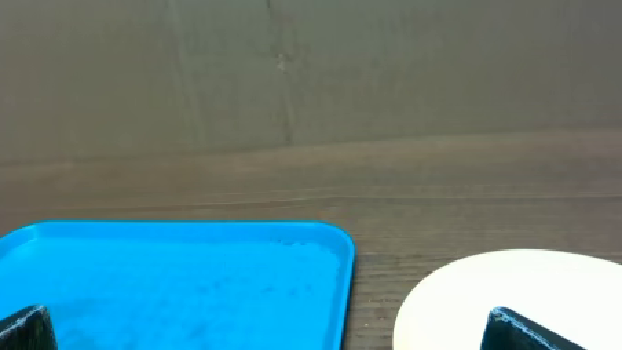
Q1. lateral delta fingertips to the tray @ <197, 306>
A1. My estimate is 5.9 cm left.

Q2. how far till the fingertips are even with the tray @ <197, 306>
A2. Something like 22.0 cm.

